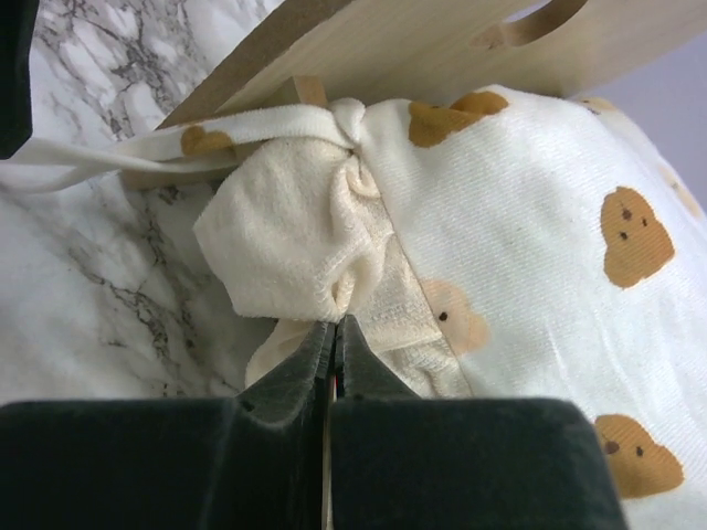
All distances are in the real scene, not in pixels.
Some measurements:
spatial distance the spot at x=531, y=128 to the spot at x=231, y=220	0.11 m
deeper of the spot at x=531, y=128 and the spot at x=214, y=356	the spot at x=214, y=356
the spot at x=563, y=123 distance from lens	0.16 m
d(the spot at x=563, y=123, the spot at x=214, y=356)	0.20 m
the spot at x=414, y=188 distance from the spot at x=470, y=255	0.03 m
